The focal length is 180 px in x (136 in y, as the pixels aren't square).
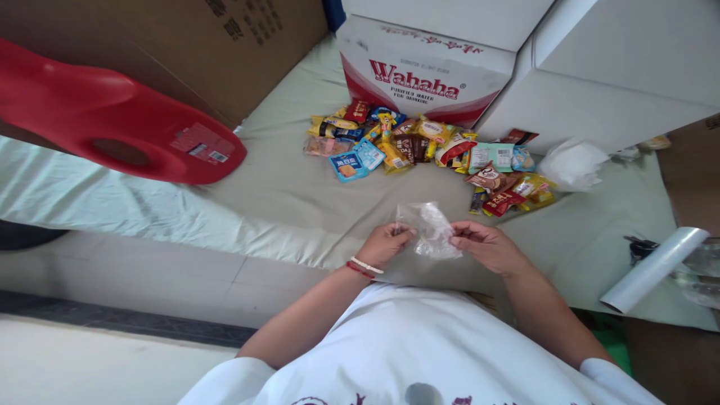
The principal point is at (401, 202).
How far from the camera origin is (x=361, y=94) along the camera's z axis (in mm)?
440

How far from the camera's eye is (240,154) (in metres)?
0.401

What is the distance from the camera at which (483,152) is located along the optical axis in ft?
1.398

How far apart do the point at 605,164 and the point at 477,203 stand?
321 millimetres

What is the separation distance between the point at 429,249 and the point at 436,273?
104 mm

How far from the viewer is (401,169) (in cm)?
42.9

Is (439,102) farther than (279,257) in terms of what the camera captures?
Yes

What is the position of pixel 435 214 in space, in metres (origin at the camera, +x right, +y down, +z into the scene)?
(0.057, 0.027, 0.301)

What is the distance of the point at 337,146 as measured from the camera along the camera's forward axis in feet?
1.436

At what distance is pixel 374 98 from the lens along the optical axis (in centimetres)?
44.5

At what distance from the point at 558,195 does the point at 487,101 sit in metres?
0.339

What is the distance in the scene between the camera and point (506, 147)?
1.426 feet

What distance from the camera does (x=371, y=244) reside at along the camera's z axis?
11.54 inches

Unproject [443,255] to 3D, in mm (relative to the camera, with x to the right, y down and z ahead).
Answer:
(71, 119, 301)

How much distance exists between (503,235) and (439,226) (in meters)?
0.100

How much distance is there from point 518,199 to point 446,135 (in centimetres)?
25.1

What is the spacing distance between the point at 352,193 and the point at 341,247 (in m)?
0.155

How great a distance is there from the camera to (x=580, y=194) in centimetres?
43.5

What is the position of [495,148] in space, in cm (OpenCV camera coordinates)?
(22.8, -17.3, 43.1)
